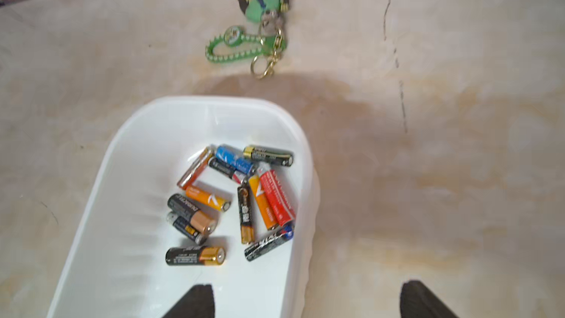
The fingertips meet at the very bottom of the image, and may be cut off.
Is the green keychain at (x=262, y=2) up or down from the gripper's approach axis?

Move up.

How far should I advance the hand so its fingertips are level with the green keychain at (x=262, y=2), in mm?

234 mm along the approach axis.

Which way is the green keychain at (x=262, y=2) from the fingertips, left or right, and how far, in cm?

4.5 cm to the left, more or less.

